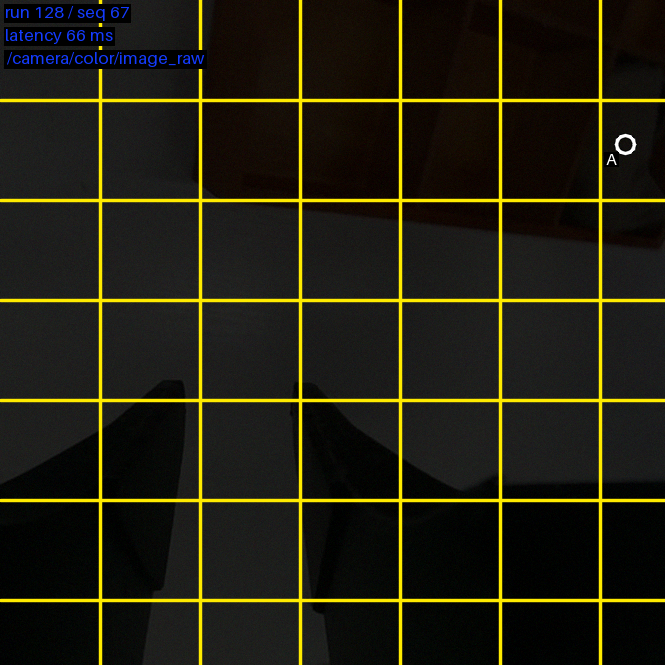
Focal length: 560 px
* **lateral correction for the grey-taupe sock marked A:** right: 185 mm
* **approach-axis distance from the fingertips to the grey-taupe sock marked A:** 159 mm
